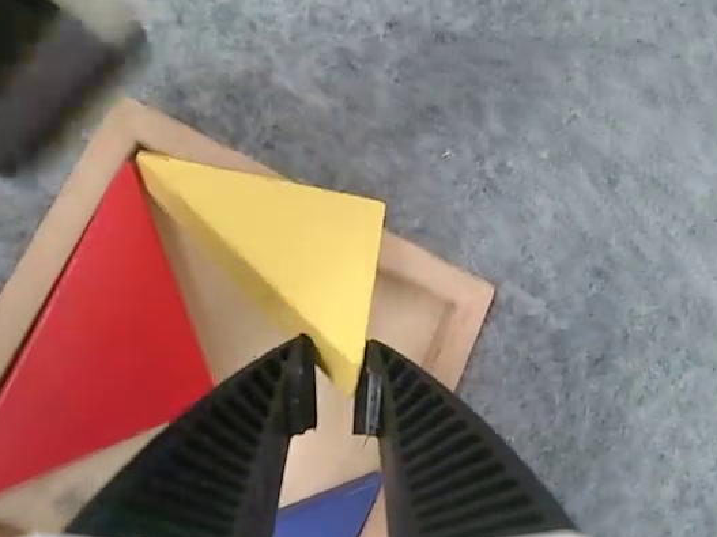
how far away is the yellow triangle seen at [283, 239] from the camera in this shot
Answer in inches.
About 5.5 in.

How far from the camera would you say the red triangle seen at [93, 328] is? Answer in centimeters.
About 15.8 cm.

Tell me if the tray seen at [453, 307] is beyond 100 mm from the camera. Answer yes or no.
Yes.

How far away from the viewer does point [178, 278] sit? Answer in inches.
About 6.7 in.

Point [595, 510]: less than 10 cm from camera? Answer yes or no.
No.

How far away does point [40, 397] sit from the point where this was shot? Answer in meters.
About 0.154 m.

